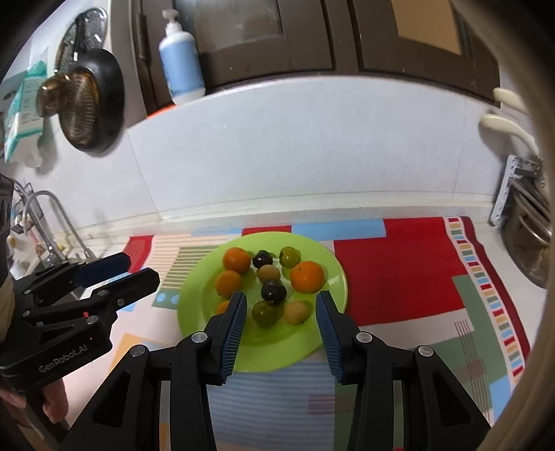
### Which is farther from the spot the photo was taken from, the point at (300, 278) or the point at (361, 229)?
the point at (361, 229)

### Given the point at (428, 213) and the point at (394, 80), return the one farther from the camera.
the point at (428, 213)

### I'm wondering how far the point at (182, 154) is from the point at (123, 257). [cm] No need to be exact.
23 cm

### Which object has the greater depth, the point at (398, 360) or the point at (123, 257)?
the point at (123, 257)

